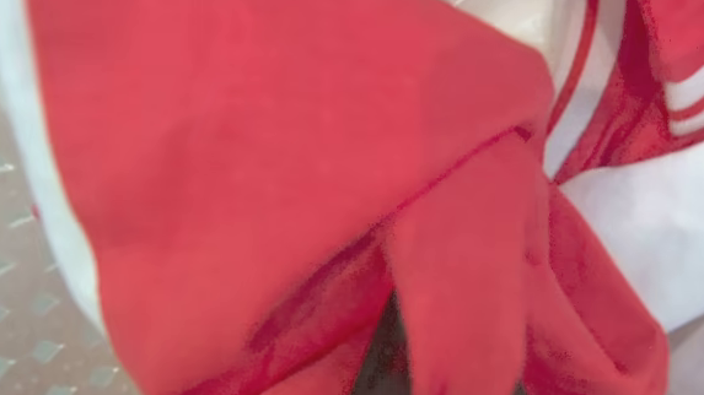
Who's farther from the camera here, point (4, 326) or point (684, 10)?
point (4, 326)

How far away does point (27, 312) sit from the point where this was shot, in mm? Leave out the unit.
147

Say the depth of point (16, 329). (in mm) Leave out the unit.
144

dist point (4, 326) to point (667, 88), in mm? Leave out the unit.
157

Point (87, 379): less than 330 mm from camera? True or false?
true

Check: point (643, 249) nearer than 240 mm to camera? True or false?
true

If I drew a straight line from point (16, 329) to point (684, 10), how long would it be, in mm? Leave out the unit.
162

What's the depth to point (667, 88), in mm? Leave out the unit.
129

